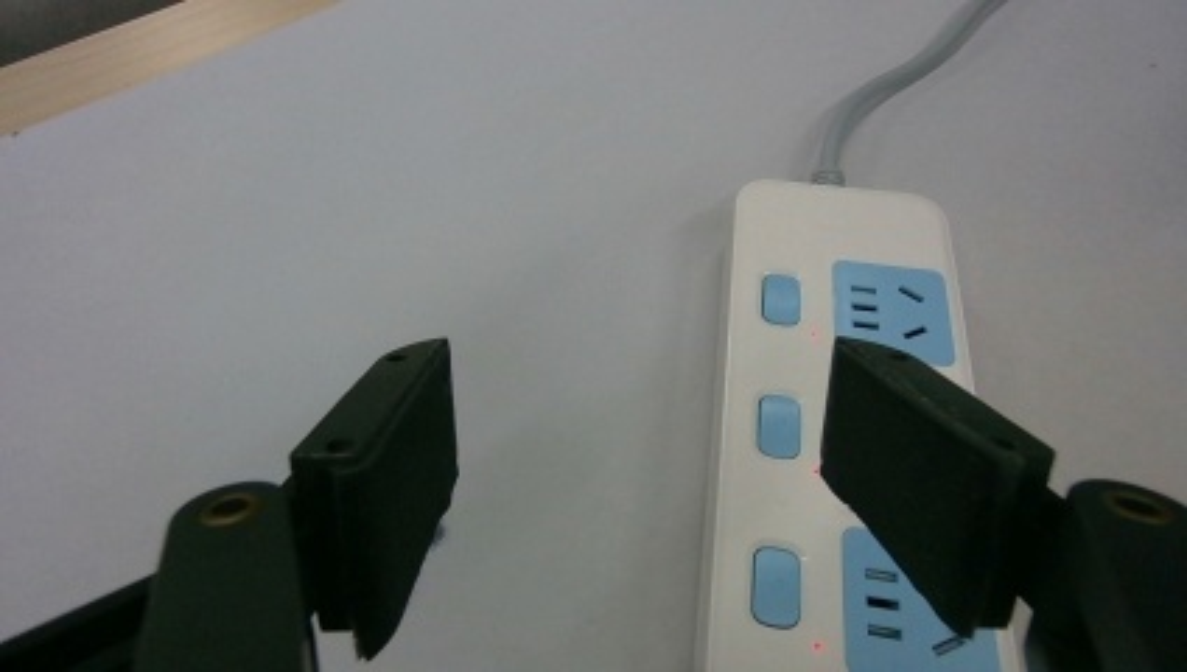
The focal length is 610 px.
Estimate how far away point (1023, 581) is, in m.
0.070
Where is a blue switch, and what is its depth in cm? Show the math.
Pixel: (776, 564)
Edge pixels: (775, 547), (775, 625)
Apparent size = 625 − 547 = 78 px
Physical size ≈ 1.8 cm
Depth = focal length × physical size ÷ apparent size = 610 × 1.8 ÷ 78 = 14.1 cm
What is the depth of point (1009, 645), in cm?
13.7
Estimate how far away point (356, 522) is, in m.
0.069
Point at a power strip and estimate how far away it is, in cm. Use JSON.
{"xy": [844, 270], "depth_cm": 19.5}
